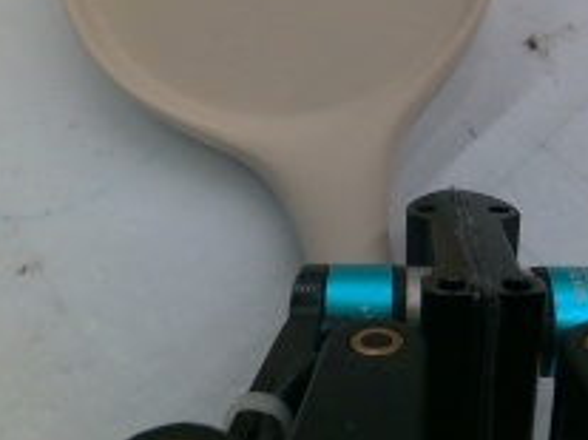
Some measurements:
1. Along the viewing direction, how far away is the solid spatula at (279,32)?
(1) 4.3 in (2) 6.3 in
(1)
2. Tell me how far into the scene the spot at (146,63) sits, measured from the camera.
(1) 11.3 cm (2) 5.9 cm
(1)
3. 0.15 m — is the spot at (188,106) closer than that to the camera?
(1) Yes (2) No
(1)
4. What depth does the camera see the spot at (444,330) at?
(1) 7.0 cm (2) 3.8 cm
(1)
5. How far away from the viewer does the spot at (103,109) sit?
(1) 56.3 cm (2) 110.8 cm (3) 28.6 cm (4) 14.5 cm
(4)
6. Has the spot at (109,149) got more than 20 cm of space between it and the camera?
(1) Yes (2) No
(2)
